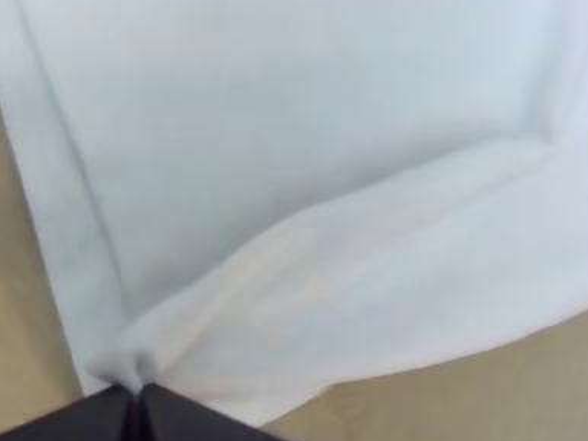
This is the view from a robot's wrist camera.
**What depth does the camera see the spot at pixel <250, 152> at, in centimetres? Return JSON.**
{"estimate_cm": 16.0}

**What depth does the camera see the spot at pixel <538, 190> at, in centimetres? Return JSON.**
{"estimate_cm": 22.6}

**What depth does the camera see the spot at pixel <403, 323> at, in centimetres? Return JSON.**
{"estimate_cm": 19.6}

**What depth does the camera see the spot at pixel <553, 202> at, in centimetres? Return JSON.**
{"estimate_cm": 23.2}

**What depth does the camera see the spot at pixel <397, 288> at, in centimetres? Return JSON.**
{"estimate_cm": 19.2}

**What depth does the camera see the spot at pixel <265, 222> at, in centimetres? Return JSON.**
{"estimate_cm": 16.4}

